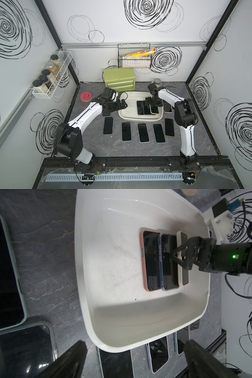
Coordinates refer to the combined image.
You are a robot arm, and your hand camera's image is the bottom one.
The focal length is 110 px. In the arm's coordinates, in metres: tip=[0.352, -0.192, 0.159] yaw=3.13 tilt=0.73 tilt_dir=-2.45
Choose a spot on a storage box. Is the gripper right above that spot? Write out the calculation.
Storage box: at (115, 270)
Spot straight below the gripper: (95, 309)
Error right in the image ≈ 0.044 m
Error up in the image ≈ 0.077 m
Image right, in the arm's axes = (cos(yaw), sin(yaw)) = (cos(3.13), sin(3.13)) = (-1.000, 0.012)
Image up, in the arm's axes = (-sin(yaw), cos(yaw)) = (-0.012, -1.000)
Move = error right * image right + error up * image up = 0.044 * (-1.000, 0.012) + 0.077 * (-0.012, -1.000) = (-0.045, -0.076) m
Target = tip + move = (0.352, -0.192) + (-0.045, -0.076) = (0.307, -0.268) m
Distance to move = sqrt((-0.045)^2 + (-0.076)^2) = 0.088 m
Lined up (within 0.02 m)? 0.088 >= 0.02, so no
